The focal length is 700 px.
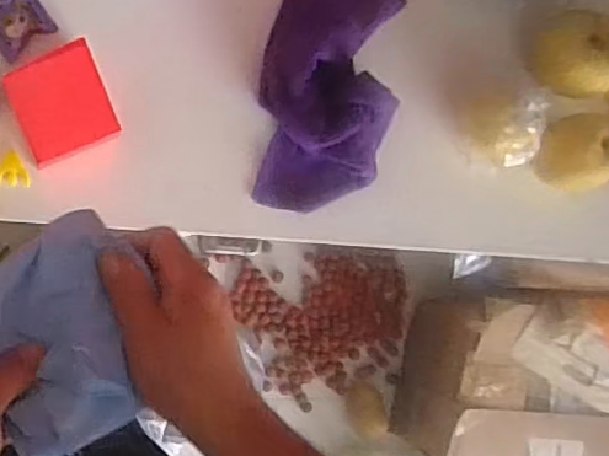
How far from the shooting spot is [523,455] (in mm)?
1541

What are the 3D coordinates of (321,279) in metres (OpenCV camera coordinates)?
(0.027, 0.114, 1.563)

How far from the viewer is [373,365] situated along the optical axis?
1.62 metres

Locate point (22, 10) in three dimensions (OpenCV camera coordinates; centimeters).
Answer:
(-26.4, -20.7, 63.7)

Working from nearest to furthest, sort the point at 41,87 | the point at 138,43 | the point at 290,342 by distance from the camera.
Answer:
the point at 41,87
the point at 138,43
the point at 290,342

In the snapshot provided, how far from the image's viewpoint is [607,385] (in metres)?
1.56

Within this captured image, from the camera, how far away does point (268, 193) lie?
755 millimetres

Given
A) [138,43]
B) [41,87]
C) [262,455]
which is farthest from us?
[138,43]

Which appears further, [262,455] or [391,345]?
[391,345]

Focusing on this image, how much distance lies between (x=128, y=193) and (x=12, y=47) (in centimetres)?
18.4

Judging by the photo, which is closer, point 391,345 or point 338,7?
point 338,7

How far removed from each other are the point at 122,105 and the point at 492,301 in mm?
950

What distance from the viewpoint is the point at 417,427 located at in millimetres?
1559

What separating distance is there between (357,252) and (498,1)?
0.74 metres

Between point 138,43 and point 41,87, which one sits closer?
point 41,87

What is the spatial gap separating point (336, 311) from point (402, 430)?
0.30 m

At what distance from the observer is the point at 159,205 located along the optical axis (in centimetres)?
73.5

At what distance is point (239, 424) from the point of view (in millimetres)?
380

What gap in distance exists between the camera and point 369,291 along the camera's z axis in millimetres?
1601

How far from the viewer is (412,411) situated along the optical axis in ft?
5.19

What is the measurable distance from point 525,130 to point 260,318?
2.799 feet

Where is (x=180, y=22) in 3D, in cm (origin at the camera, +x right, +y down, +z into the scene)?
(-12.7, -20.5, 71.5)

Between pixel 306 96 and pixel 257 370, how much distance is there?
0.86 meters
